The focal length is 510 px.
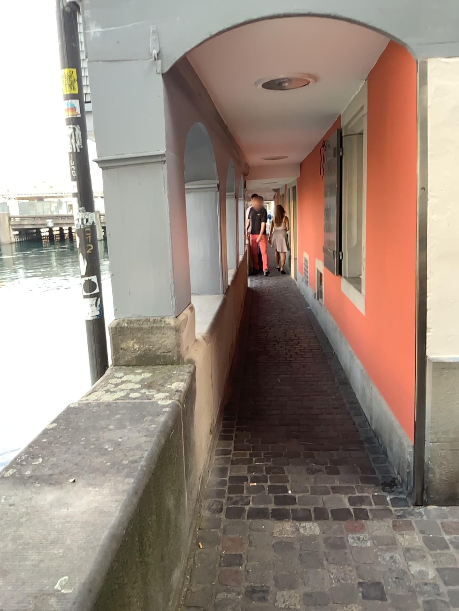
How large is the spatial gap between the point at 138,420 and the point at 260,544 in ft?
2.70

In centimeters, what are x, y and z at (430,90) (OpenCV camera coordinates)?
(83, -89, 213)

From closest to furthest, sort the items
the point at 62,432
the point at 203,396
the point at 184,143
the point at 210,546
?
the point at 62,432, the point at 210,546, the point at 203,396, the point at 184,143

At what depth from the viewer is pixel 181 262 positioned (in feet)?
7.91

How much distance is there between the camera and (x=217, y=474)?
269 centimetres

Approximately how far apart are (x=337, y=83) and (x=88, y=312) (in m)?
2.13

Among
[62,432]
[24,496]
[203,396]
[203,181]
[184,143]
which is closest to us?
[24,496]

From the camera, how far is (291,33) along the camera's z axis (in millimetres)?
2342

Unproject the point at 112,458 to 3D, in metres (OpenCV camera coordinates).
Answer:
(-0.35, 0.46, 1.51)

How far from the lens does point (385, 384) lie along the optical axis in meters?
2.90

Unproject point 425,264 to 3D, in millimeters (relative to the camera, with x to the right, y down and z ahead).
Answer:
(855, -170, 2240)

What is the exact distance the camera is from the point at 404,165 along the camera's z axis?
2.37 meters

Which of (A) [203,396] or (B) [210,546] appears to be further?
(A) [203,396]

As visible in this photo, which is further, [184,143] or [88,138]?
[184,143]

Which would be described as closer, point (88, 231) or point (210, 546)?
point (210, 546)

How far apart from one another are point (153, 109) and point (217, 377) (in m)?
2.21

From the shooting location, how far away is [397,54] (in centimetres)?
239

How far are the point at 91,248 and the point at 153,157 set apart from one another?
545 mm

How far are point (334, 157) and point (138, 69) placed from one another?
2.69m

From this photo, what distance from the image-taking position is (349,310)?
4.21 meters

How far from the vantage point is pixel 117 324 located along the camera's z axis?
242 cm

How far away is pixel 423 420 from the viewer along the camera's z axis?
232 centimetres

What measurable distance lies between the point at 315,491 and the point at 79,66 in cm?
231
